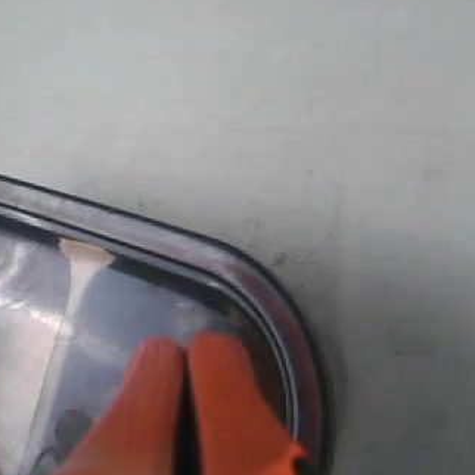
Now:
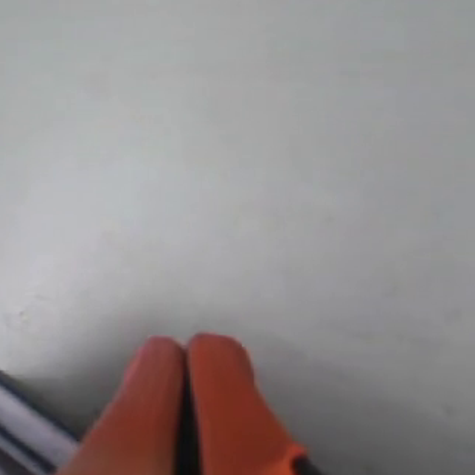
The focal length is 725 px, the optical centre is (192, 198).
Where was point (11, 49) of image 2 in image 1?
out of view
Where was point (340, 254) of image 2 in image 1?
[233, 74]
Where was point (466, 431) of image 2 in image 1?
[321, 178]
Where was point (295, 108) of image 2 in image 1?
out of view
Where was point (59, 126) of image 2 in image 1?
[22, 16]
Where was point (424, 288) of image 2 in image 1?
[291, 87]
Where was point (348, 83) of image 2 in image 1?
out of view
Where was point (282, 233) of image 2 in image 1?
[192, 67]
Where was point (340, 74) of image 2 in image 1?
out of view
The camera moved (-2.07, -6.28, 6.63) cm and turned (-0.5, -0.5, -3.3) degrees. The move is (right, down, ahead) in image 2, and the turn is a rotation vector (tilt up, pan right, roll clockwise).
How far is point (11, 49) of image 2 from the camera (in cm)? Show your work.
Match in image 1: out of view, so can't triangulate
Estimated depth ≈ 27.7 cm
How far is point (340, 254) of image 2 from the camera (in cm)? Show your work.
Match in image 1: (233, 74)
Lens distortion: small
Without the rotation = (233, 74) rotated by (0.5, 0.5, 3.3) degrees = (247, 70)
Shift in y = 70 − 254 = -184 px
Pixels from centre = 70 − 198 = -128 px
Depth = (focal length × move down − pixels from centre × move ahead) / shift = (725 × (-6.28) − (-128) × 6.63) / (-184) = (-4553 − (-848.64)) / (-184) = -3704.36 / (-184) = 20.1 cm
